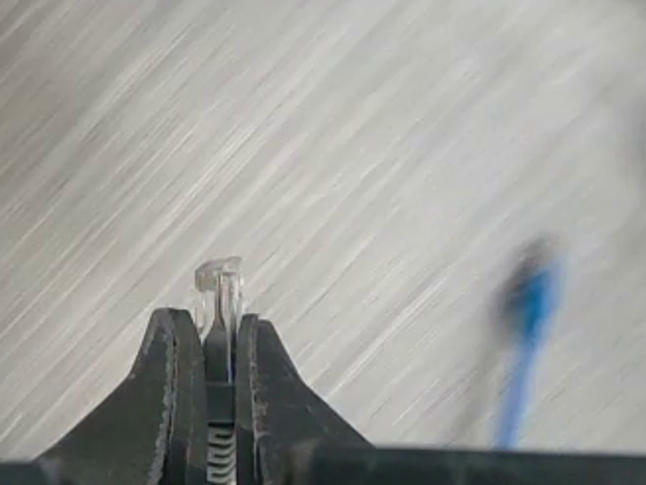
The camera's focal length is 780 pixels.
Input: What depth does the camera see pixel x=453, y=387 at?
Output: 0.356 m
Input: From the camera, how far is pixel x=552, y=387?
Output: 0.368 m
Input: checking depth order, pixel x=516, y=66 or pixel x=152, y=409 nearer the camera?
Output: Pixel x=152, y=409
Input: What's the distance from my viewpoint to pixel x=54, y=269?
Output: 0.298 m
